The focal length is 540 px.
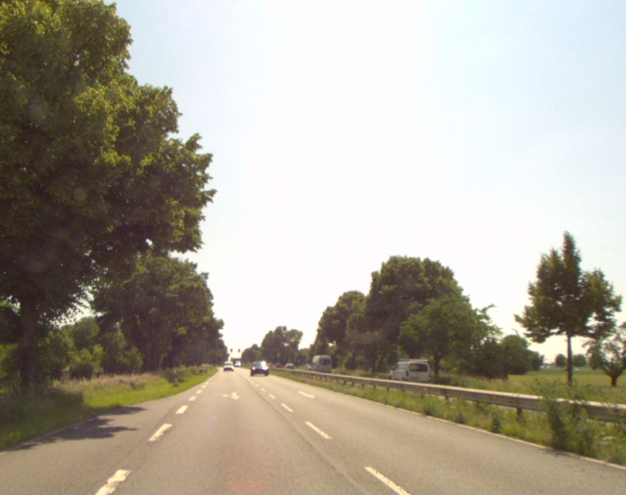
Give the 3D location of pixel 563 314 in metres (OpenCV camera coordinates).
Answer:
(15.02, 4.36, 36.02)

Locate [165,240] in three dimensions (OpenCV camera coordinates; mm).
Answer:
(-5294, -279, 18980)

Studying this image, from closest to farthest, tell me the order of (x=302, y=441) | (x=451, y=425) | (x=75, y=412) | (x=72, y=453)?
(x=72, y=453), (x=302, y=441), (x=451, y=425), (x=75, y=412)

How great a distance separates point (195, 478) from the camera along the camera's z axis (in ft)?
23.5

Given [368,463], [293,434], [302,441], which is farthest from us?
[293,434]

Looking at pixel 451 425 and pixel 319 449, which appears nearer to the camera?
pixel 319 449

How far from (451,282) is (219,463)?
55.4 metres

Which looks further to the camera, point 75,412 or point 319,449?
point 75,412

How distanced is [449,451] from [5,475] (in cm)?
743

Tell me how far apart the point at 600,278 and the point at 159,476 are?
115ft

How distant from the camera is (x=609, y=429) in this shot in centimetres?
940

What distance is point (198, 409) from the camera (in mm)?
17898

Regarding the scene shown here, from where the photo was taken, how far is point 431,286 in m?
60.9

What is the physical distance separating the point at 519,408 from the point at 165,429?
818 cm

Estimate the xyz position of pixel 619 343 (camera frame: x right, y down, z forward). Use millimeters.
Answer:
(28592, 9581, 56002)

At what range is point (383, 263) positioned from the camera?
216 feet

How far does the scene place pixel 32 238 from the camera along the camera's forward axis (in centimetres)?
1715

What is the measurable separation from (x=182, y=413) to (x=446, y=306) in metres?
37.6

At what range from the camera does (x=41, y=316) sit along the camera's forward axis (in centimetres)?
1716

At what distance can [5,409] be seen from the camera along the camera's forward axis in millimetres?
13504

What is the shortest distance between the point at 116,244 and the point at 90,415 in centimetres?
624

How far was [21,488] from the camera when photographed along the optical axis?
6460mm

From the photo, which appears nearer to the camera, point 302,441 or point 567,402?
point 567,402
